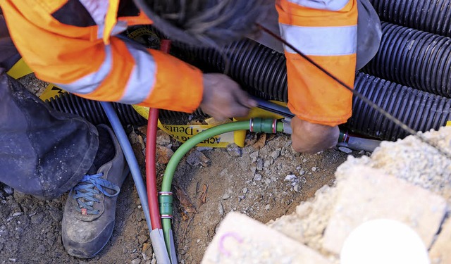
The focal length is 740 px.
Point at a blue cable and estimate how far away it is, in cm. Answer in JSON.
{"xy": [130, 158], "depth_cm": 163.4}
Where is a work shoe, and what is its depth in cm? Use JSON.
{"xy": [94, 202], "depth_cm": 160.4}
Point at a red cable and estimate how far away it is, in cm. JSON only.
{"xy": [153, 158], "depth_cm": 159.7}
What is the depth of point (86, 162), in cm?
159.4
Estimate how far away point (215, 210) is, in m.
1.629
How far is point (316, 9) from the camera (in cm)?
132.4
